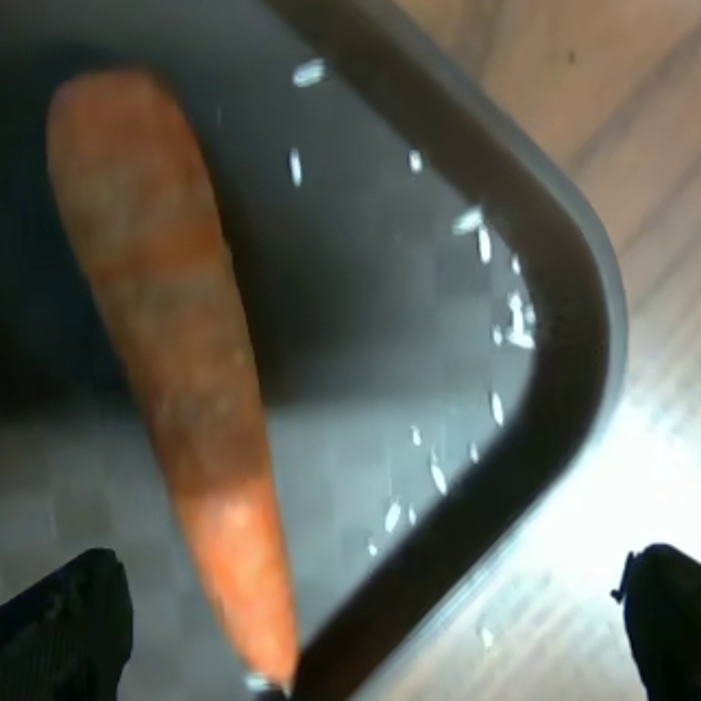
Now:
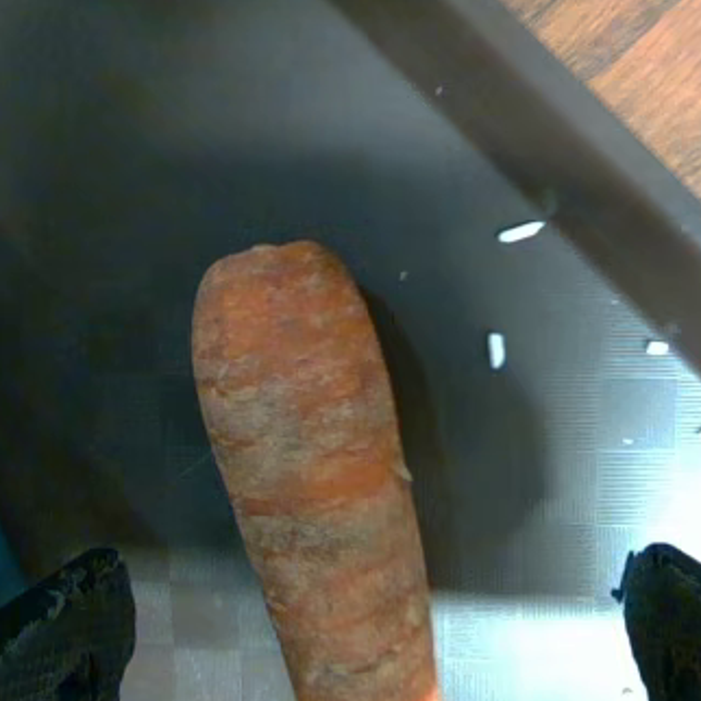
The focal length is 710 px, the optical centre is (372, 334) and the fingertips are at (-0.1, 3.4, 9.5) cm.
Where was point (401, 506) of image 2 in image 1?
[225, 275]
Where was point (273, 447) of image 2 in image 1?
[119, 220]
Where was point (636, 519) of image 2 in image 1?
[410, 308]
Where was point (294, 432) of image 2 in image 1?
[137, 208]
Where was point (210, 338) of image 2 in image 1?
[62, 141]
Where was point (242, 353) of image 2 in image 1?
[90, 148]
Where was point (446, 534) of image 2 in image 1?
[271, 343]
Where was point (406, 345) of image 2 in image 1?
[225, 169]
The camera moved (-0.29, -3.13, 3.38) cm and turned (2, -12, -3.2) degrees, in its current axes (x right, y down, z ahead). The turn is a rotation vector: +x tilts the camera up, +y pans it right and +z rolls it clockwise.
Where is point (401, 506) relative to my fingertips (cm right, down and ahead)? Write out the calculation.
In image 1: (225, 275)
Lens distortion: small
With the camera's turn undone = (225, 275) rotated by (-2, 12, 3.2) degrees = (379, 297)
Shift in y = 297 - 506 = -209 px
Pixels from centre = 297 - 334 = -37 px
Depth = (focal length · move down - pixels from centre · move ahead) / shift = (710 · (-3.13) - (-37) · 3.38) / (-209) = (-2222.3 - (-125.06)) / (-209) = -2097.24 / (-209) = 10.0 cm
Right of the camera = (x - centre x) · depth / focal length = (401 - 372) · 10.0 / 710 = 0.4 cm
Down from the camera = (y - centre y) · depth / focal length = (506 - 334) · 10.0 / 710 = 2.4 cm
Offset = (right, down, depth) - fingertips = (0.4, 2.4, 10.0) - (-0.1, 3.4, 9.5) = (0.5, -1.0, 0.5) cm
Is that point where the fingertips would close? maybe
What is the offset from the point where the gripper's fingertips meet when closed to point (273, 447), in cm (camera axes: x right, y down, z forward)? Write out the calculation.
In image 1: (119, 220)
Lens distortion: small
With the camera's turn undone = (119, 220) rotated by (-2, 12, 3.2) degrees = (283, 241)
Shift in y = 241 - 447 = -206 px
Pixels from centre = 241 - 334 = -93 px
Depth = (focal length · move down - pixels from centre · move ahead) / shift = (710 · (-3.13) - (-93) · 3.38) / (-206) = (-2222.3 - (-314.34)) / (-206) = -1907.96 / (-206) = 9.3 cm
Right of the camera = (x - centre x) · depth / focal length = (273 - 372) · 9.3 / 710 = -1.3 cm
Down from the camera = (y - centre y) · depth / focal length = (447 - 334) · 9.3 / 710 = 1.5 cm
Offset = (right, down, depth) - fingertips = (-1.3, 1.5, 9.3) - (-0.1, 3.4, 9.5) = (-1.2, -1.9, -0.2) cm
Is that point where the fingertips would close? maybe
